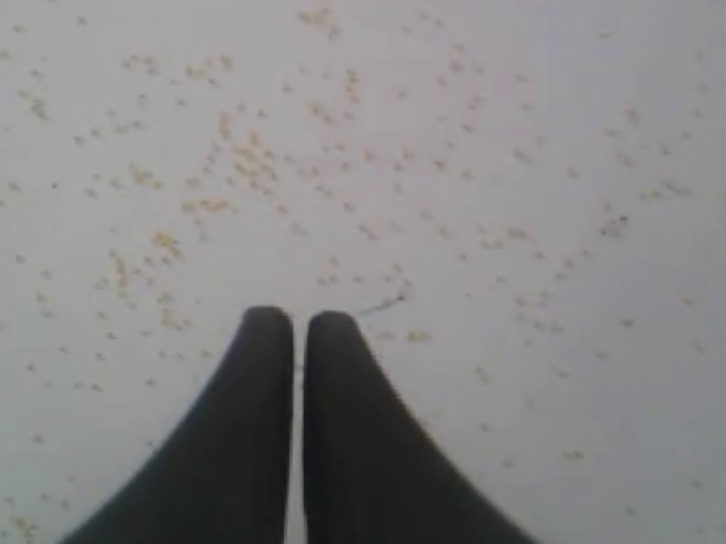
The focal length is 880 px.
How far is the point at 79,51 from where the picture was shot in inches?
8.59

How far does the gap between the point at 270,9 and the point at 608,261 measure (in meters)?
0.11

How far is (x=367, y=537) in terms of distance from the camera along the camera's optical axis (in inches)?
3.02

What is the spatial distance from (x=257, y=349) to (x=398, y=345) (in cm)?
11.4

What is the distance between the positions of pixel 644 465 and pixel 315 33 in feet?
0.45

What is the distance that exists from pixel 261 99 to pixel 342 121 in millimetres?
21

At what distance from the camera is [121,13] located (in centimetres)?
21.7

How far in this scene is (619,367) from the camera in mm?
232

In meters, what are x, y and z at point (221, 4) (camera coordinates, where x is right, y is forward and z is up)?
(-0.036, 0.217, 0.068)

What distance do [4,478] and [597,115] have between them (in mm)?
178

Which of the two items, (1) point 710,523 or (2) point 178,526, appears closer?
(2) point 178,526

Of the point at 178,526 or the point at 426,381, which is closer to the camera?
the point at 178,526

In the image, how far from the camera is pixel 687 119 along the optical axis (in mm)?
224

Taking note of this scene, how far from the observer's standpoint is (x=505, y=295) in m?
0.23

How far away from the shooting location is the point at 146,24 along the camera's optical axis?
218 mm

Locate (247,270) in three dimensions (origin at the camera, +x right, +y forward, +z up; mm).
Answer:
(-30, 227, 0)

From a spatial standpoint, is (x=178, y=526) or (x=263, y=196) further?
(x=263, y=196)

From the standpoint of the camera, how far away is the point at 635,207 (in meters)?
0.23

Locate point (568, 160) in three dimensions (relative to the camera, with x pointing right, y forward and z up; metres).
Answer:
(0.051, 0.224, 0.028)

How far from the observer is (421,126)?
0.22m

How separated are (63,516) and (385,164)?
12.4 cm
